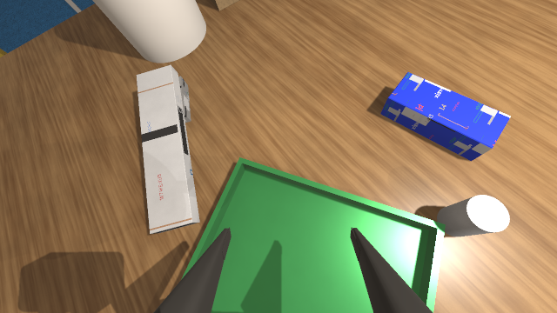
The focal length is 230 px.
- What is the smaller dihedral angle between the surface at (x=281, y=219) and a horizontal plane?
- about 0°
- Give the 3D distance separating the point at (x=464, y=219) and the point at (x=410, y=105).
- about 13.0 cm
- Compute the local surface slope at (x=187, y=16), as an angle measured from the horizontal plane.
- about 89°
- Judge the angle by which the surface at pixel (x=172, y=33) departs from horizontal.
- about 89°
